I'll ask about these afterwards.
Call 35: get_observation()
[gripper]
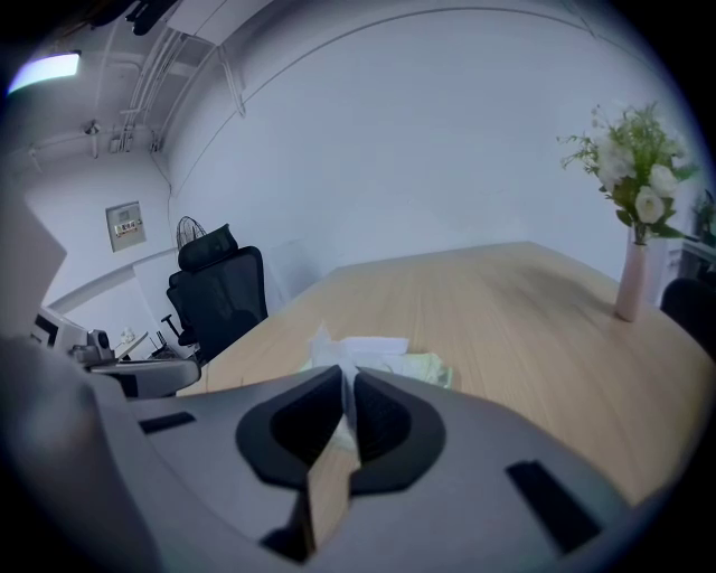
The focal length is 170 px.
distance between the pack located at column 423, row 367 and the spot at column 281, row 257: 1161 millimeters
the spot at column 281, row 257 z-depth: 1123 millimeters
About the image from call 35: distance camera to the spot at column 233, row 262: 714 millimeters
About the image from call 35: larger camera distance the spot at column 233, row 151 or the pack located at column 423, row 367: the spot at column 233, row 151
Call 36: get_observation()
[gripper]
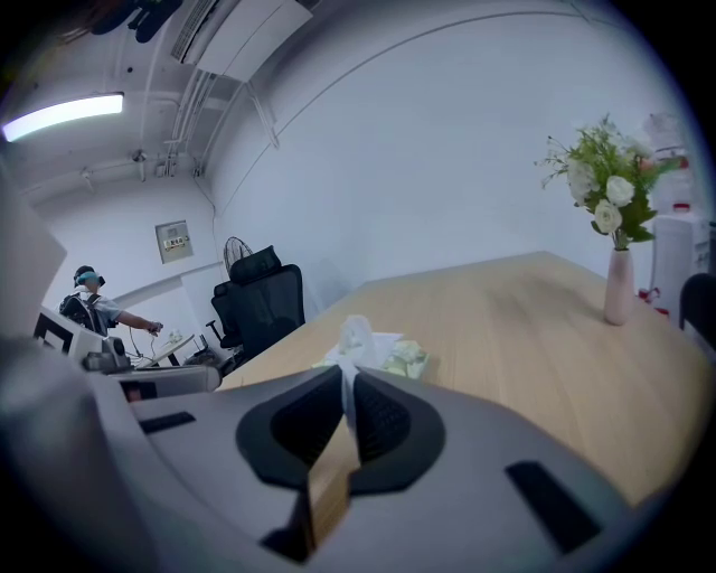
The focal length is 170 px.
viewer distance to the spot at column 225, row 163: 1576 millimeters
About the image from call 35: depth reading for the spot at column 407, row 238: 786 millimeters
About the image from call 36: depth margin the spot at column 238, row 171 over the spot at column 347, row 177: 541 millimeters
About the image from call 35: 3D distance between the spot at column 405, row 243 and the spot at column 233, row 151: 1413 millimeters
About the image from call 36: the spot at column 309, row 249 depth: 1283 millimeters
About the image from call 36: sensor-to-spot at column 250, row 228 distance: 1648 millimeters
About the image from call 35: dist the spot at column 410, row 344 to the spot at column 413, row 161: 776 millimeters
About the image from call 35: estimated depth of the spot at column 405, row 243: 798 millimeters
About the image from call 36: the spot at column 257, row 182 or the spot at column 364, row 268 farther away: the spot at column 257, row 182
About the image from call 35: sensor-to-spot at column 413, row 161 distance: 633 millimeters
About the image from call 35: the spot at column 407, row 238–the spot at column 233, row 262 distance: 854 millimeters
